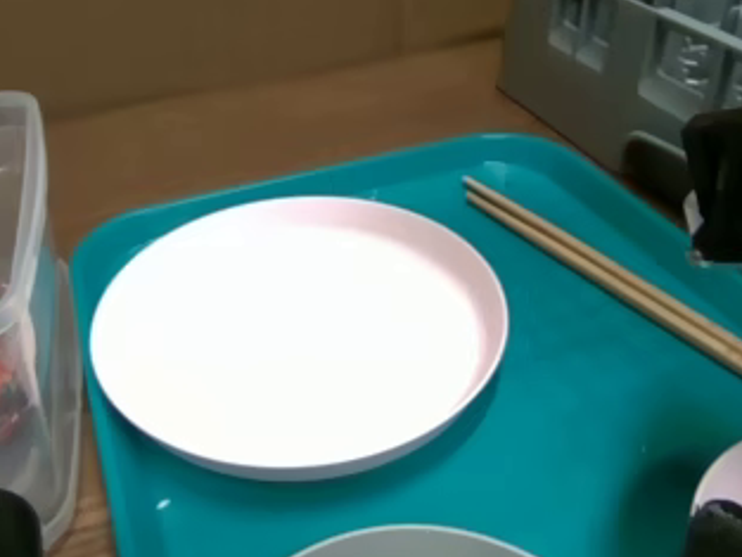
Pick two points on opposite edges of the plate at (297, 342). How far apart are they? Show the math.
True span ≈ 18.2 cm
Edges: (91, 338), (506, 338)
Apparent span = 506 - 91 = 415 px
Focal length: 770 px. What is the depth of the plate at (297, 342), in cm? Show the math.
Distance = focal length · true span / apparent span = 770 · 18.2 / 415 = 33.8 cm
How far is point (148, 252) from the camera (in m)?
0.390
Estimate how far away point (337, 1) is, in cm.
61.5
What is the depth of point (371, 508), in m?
0.288
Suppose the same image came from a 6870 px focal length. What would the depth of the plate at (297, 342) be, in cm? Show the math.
Distance = focal length · true span / apparent span = 6870 · 18.2 / 415 = 301.3 cm
